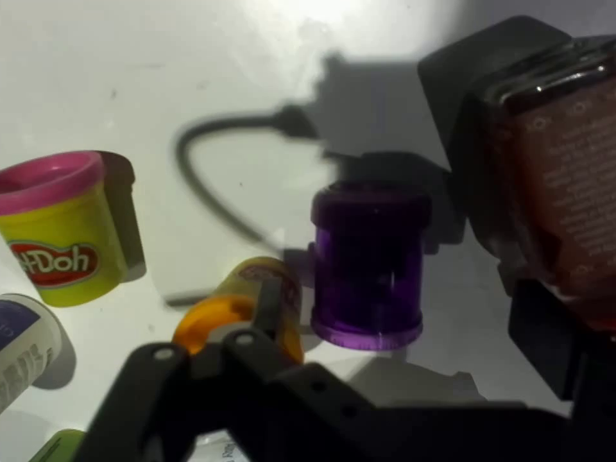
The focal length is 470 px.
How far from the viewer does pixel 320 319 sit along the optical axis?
186 millimetres

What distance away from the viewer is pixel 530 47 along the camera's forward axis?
175 mm

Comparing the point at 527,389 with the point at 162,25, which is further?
the point at 527,389

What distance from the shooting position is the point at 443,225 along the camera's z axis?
8.09 inches

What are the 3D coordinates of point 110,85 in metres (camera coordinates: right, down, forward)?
(-0.084, -0.062, 0.201)

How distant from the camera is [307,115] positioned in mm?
196

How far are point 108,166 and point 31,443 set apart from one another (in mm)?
196

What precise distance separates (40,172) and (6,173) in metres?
0.013

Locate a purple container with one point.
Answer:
(370, 269)

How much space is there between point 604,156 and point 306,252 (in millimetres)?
123

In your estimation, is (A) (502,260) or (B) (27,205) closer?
(B) (27,205)

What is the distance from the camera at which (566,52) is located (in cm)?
15.1

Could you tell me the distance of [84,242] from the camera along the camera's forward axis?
0.626 ft

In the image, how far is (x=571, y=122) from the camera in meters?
0.143

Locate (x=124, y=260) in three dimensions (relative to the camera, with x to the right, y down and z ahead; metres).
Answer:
(-0.091, 0.015, 0.234)

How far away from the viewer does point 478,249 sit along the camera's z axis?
20.7cm

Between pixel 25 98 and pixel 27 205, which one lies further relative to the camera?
pixel 25 98

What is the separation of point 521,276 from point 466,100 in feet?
0.272
